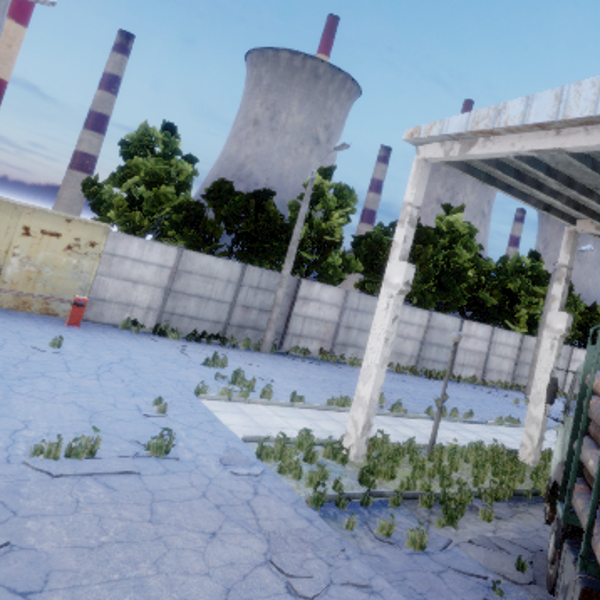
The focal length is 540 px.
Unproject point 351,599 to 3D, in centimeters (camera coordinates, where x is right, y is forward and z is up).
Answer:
(76, 775, -386)

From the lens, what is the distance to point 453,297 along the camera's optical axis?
35610 mm

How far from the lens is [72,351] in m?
17.8

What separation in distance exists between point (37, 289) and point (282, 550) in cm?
1709

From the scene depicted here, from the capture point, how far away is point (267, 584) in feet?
25.3

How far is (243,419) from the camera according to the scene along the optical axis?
1474 cm

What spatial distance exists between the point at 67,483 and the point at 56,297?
14698 mm

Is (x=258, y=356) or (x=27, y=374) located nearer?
(x=27, y=374)

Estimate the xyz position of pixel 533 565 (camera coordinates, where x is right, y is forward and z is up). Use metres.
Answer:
(4.18, 9.76, -4.59)

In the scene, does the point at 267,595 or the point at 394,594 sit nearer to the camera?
the point at 267,595

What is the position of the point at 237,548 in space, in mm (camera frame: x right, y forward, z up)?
(-790, 8425, -3417)

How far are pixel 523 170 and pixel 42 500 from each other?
12.2 metres

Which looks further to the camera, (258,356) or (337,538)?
(258,356)

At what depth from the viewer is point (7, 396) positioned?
12.6 meters

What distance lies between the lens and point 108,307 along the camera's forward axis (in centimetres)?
2340

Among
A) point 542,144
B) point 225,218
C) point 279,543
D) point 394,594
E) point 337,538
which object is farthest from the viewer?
point 225,218

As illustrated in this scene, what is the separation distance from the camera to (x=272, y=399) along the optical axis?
17.5m

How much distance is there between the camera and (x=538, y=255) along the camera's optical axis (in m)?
40.3

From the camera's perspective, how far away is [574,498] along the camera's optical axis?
7.09 m

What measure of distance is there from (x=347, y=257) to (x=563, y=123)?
22.4m

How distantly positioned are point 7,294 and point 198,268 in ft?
23.0

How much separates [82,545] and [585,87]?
10.5m

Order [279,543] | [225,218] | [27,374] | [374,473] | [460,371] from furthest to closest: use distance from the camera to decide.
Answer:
[460,371], [225,218], [27,374], [374,473], [279,543]
